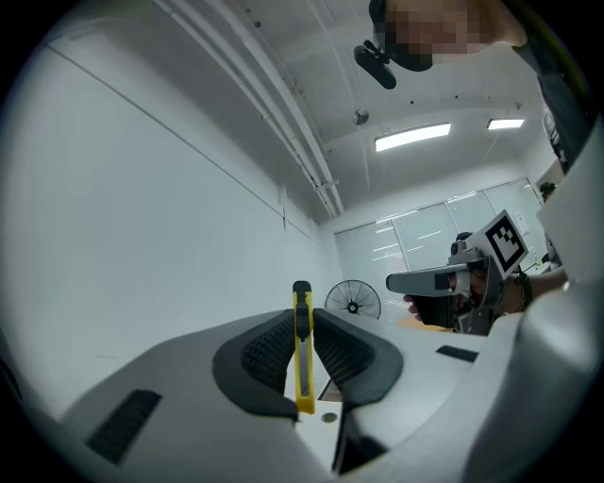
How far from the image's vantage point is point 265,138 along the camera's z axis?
1665 millimetres

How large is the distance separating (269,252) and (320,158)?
1.174m

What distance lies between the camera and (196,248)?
60.4 cm

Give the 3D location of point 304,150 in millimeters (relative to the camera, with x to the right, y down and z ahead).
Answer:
(42, -974, 1372)

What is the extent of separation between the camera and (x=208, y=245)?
668mm

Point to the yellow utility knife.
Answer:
[302,369]

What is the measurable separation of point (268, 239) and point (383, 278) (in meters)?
1.807

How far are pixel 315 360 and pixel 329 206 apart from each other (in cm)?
215.4

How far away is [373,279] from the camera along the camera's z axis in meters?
2.011

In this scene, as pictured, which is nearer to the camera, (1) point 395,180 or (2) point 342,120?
(2) point 342,120

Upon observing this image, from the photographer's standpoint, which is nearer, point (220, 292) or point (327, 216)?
point (220, 292)

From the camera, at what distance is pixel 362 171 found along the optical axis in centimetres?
256.8

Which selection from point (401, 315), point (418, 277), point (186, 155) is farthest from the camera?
point (401, 315)

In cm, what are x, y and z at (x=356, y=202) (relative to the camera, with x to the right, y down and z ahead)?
(102.8, -72.2, 247.8)

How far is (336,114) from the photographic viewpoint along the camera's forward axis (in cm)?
175.2

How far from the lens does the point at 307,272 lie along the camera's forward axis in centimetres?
168.6

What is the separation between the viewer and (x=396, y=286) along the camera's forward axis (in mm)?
167

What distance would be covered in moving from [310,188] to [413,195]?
1.894m
